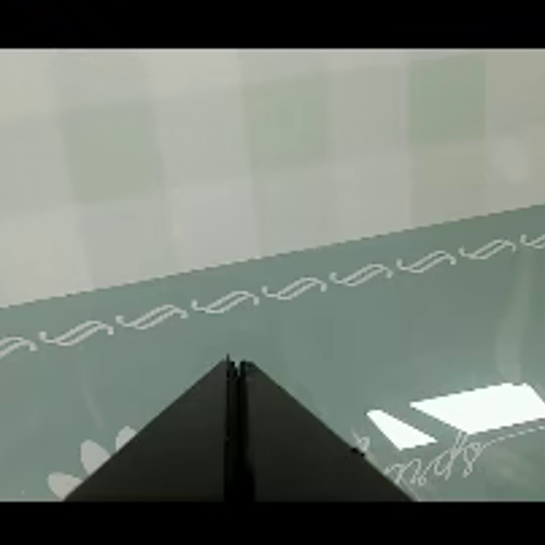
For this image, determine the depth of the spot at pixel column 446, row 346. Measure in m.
0.35 m
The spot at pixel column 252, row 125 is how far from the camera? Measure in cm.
29 cm
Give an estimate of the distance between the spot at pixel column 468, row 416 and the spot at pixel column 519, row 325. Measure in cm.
6 cm
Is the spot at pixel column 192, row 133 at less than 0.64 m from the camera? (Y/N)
Y
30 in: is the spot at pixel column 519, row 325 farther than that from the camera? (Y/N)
N
